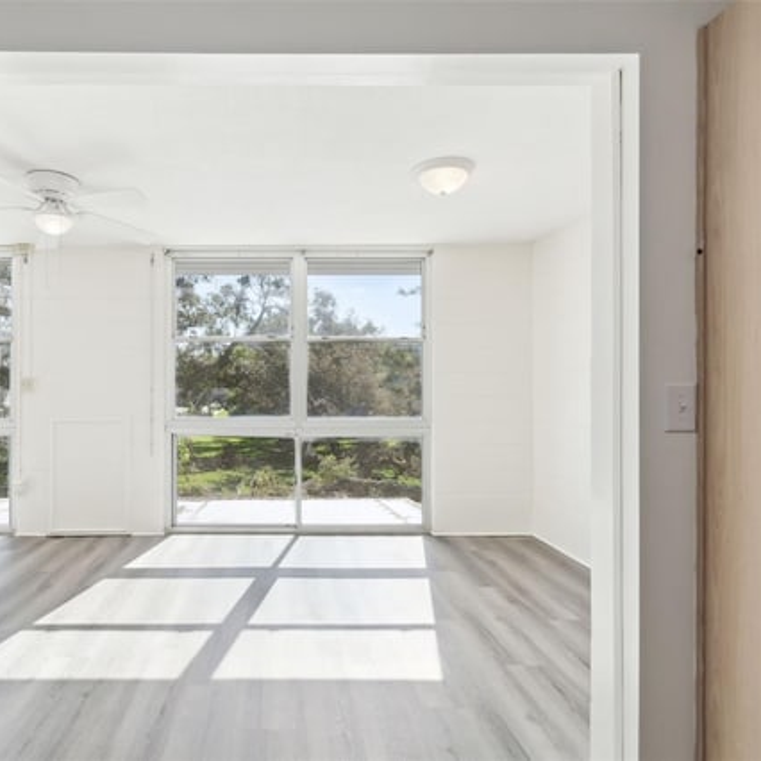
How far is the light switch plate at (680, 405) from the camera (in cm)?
154.6
